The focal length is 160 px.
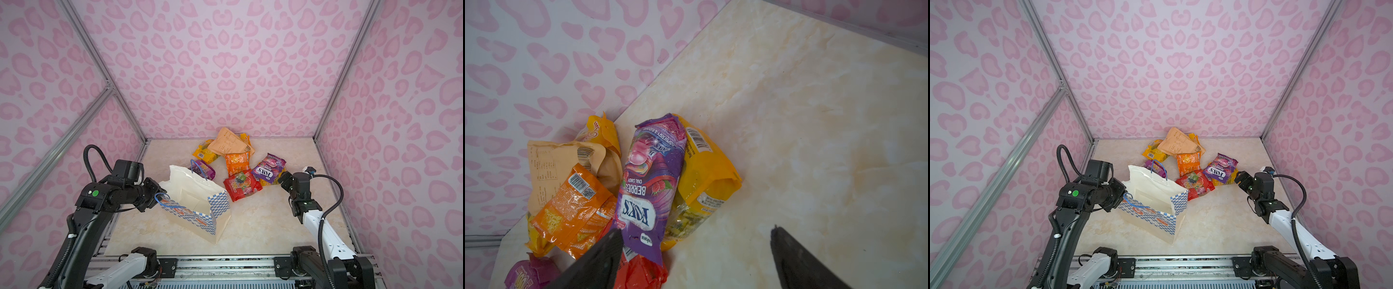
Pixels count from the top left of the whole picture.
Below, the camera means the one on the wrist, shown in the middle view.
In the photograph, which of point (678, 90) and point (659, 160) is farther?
point (678, 90)

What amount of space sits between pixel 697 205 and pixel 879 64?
0.27 metres

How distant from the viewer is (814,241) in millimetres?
167

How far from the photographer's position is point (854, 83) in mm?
198

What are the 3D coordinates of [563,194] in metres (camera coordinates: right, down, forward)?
(-0.219, 0.077, 0.269)

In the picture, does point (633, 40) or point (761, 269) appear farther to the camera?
point (633, 40)

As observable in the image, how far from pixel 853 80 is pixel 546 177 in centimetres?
56.2

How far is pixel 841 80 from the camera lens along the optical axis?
8.14 inches

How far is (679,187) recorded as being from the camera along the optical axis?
19.2 centimetres

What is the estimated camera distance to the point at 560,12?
0.32m

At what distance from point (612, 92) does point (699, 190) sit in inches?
16.35

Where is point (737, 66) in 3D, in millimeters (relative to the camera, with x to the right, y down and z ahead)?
(81, -141, 306)

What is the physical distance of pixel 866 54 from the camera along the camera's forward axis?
203mm

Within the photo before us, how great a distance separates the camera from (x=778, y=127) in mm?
227

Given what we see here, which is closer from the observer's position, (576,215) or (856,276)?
(856,276)

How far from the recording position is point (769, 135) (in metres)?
0.23

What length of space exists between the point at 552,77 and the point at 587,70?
76mm
